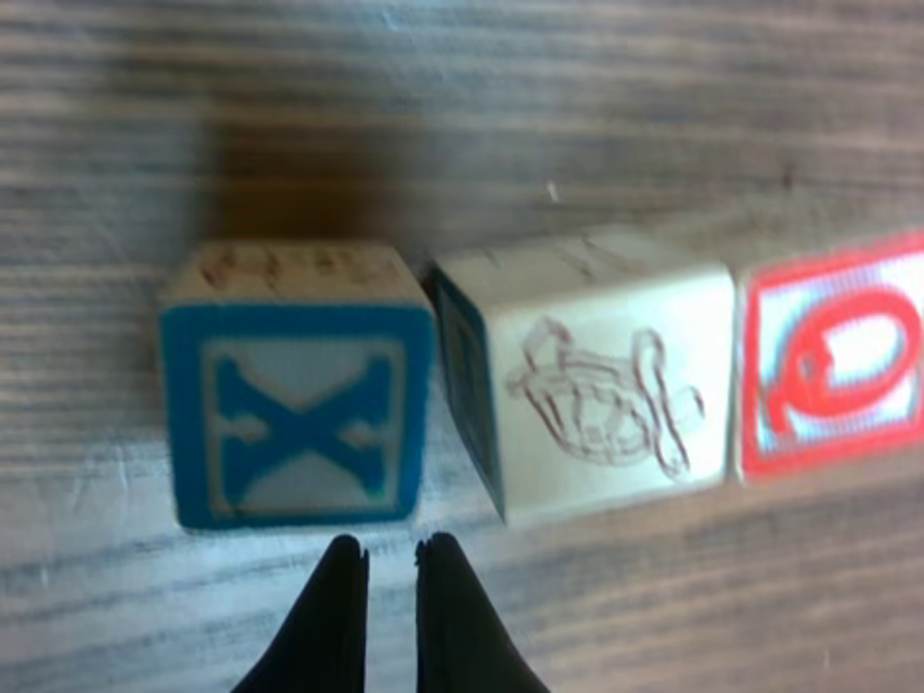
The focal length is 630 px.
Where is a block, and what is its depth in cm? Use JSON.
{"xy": [297, 333], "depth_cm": 6.7}
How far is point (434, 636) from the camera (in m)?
0.067
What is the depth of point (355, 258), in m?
0.085
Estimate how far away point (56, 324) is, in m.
0.094
